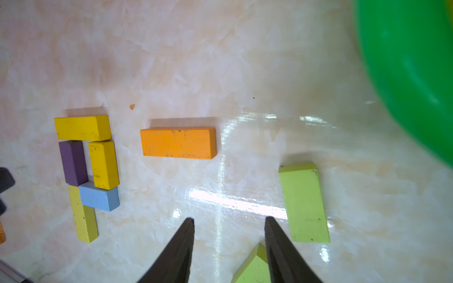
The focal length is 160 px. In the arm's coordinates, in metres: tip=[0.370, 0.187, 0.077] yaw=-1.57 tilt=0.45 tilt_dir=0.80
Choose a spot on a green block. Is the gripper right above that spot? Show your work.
Green block: at (299, 179)
Going straight down, the gripper lands at: (249, 181)
Gap right in the picture ≈ 0.044 m
Gap up in the picture ≈ 0.014 m
Picture right, in the arm's axes = (cos(yaw), sin(yaw)) = (cos(-1.57), sin(-1.57)) = (0.001, -1.000)
Picture up, in the arm's axes = (-sin(yaw), cos(yaw)) = (1.000, 0.001)
Move = gap right * picture right + gap up * picture up = 0.044 * (0.001, -1.000) + 0.014 * (1.000, 0.001) = (0.014, -0.044) m
Target = tip + move = (0.370, 0.187) + (0.014, -0.044) = (0.384, 0.143) m
Length of the move = sqrt(0.014^2 + (-0.044)^2) = 0.046 m
Lined up (within 0.02 m)? 0.046 >= 0.02, so no
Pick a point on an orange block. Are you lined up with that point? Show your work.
Orange block: at (183, 143)
Going straight down, the gripper lands at: (249, 181)
Gap right in the picture ≈ -0.067 m
Gap up in the picture ≈ 0.035 m
Picture right, in the arm's axes = (cos(yaw), sin(yaw)) = (cos(-1.57), sin(-1.57)) = (0.001, -1.000)
Picture up, in the arm's axes = (-sin(yaw), cos(yaw)) = (1.000, 0.001)
Move = gap right * picture right + gap up * picture up = -0.067 * (0.001, -1.000) + 0.035 * (1.000, 0.001) = (0.035, 0.067) m
Target = tip + move = (0.370, 0.187) + (0.035, 0.067) = (0.405, 0.254) m
Length of the move = sqrt(0.035^2 + 0.067^2) = 0.076 m
Lined up (within 0.02 m)? 0.076 >= 0.02, so no
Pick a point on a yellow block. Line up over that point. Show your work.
Yellow block: at (87, 128)
Going straight down, the gripper lands at: (249, 181)
Gap right in the picture ≈ -0.213 m
Gap up in the picture ≈ 0.043 m
Picture right, in the arm's axes = (cos(yaw), sin(yaw)) = (cos(-1.57), sin(-1.57)) = (0.001, -1.000)
Picture up, in the arm's axes = (-sin(yaw), cos(yaw)) = (1.000, 0.001)
Move = gap right * picture right + gap up * picture up = -0.213 * (0.001, -1.000) + 0.043 * (1.000, 0.001) = (0.043, 0.213) m
Target = tip + move = (0.370, 0.187) + (0.043, 0.213) = (0.413, 0.400) m
Length of the move = sqrt(0.043^2 + 0.213^2) = 0.217 m
Lined up before the move (within 0.02 m)? 0.217 >= 0.02, so no
